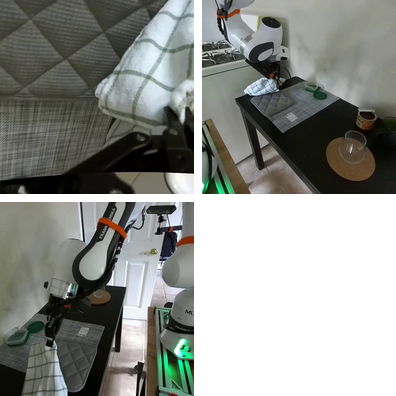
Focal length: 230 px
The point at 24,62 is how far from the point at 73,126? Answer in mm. 119 millimetres
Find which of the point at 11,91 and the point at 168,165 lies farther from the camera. the point at 11,91
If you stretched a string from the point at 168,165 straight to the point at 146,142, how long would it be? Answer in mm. 25 millimetres
